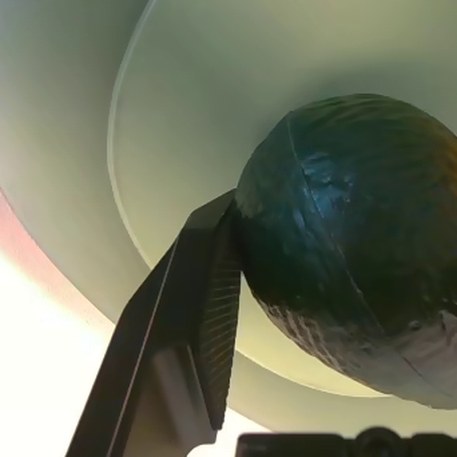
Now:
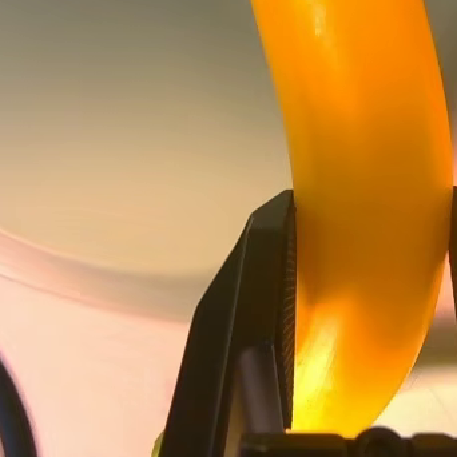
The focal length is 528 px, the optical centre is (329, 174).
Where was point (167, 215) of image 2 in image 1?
hidden
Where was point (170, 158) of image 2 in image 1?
hidden
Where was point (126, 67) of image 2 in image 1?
hidden
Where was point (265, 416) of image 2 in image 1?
on the gripper
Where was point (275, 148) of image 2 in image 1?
out of view
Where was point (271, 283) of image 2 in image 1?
on the gripper
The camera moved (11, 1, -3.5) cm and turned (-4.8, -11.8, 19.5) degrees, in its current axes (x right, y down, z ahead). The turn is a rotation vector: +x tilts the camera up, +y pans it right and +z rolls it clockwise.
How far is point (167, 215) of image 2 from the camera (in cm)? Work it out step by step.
Same point in image 1: hidden, so can't triangulate
Depth ≈ 19.0 cm
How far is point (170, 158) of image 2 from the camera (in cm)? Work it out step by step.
Same point in image 1: hidden, so can't triangulate
Depth ≈ 18.2 cm
